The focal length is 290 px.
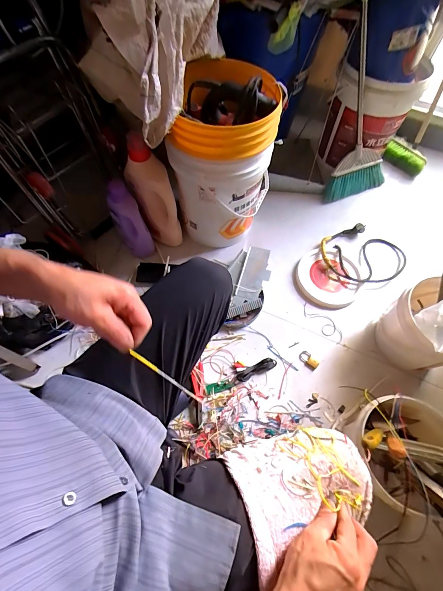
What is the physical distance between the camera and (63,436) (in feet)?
0.944

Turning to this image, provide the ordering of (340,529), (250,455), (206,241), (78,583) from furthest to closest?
(206,241) > (250,455) > (340,529) > (78,583)

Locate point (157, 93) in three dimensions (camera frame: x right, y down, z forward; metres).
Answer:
(-0.127, -0.396, 0.575)

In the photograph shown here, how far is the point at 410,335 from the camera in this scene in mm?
740

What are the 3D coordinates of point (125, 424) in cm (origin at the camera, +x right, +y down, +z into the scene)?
(-13.5, 18.1, 41.2)

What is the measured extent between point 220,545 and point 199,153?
74.7cm

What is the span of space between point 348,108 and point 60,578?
4.369 ft

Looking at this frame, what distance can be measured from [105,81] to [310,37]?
2.109 ft

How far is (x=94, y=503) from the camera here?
0.274 metres

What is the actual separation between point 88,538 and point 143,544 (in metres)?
0.105

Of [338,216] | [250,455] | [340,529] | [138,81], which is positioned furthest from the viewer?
[338,216]

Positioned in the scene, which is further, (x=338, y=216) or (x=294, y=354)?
(x=338, y=216)

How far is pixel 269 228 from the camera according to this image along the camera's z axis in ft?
3.486

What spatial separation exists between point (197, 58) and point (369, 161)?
2.563ft

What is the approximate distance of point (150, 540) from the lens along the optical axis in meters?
0.336

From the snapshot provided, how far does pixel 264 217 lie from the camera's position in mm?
1068

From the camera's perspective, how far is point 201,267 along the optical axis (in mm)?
538

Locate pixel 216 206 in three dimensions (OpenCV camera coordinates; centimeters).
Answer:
(-1.5, -26.6, 87.4)

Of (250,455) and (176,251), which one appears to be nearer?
(250,455)

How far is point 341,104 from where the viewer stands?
3.458ft

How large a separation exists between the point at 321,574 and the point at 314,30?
47.55 inches

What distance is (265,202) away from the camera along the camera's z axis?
110.6 cm

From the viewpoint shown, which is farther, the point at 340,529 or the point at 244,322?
the point at 244,322
